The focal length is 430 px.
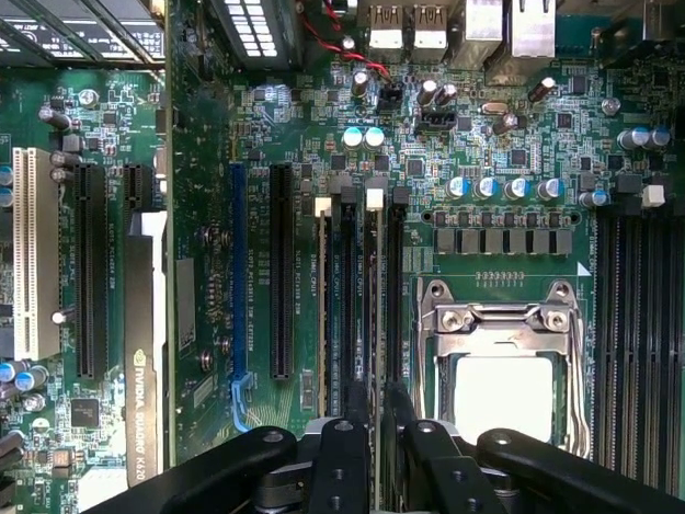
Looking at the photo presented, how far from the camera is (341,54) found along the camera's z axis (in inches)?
7.33

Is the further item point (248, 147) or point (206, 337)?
point (248, 147)

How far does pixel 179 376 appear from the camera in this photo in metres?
0.122

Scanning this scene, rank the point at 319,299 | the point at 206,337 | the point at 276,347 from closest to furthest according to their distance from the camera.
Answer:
the point at 206,337 → the point at 319,299 → the point at 276,347

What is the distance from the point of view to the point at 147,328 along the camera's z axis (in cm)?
11.9

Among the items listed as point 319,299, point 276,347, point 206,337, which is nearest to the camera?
point 206,337

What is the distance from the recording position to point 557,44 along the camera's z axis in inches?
7.26

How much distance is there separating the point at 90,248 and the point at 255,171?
0.076m

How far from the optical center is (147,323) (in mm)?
119

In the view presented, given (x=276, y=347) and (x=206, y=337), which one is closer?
(x=206, y=337)

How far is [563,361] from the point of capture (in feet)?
0.613

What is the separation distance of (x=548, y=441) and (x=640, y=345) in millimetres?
60

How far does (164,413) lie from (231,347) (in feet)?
0.183

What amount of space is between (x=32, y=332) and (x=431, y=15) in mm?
204

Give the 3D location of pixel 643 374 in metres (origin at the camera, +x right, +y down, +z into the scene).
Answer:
(0.135, 0.053, 0.191)

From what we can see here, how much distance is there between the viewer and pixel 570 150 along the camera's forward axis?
7.51 inches

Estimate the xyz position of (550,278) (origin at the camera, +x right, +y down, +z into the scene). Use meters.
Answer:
(0.092, 0.010, 0.190)

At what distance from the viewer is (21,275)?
0.562ft

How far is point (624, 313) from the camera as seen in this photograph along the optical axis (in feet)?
0.625

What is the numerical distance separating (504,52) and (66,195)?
0.190 meters

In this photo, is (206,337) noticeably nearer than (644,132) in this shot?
Yes

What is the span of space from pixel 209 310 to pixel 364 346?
7.0cm

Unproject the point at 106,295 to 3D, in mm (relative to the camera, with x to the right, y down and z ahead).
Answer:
(-103, 17, 187)
